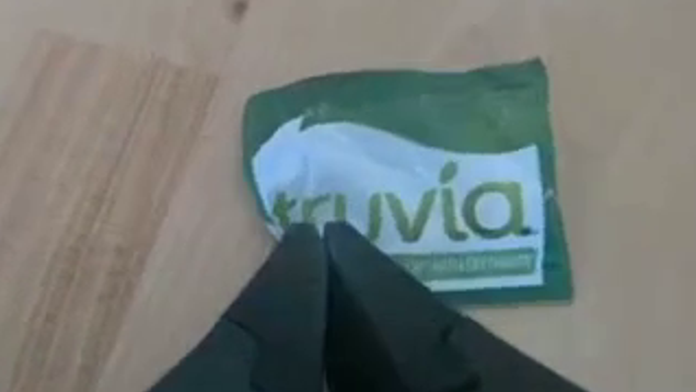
The distance between the lens and point (403, 318) is 0.078 meters.
The photo places point (379, 263) at a depth of 0.092 meters.
Looking through the camera, point (283, 342) is about 0.070 meters away.
The segment joining point (403, 318) and point (283, 342) has a length of 0.015 meters.
The range from the camera to point (290, 312) is 0.077 meters.
From the viewpoint of this photo, point (292, 355) is 0.067 meters away.
The camera is separated from point (384, 279) by 0.087 meters.
As the crow flies, point (379, 263) to point (290, 312) is 0.018 meters.
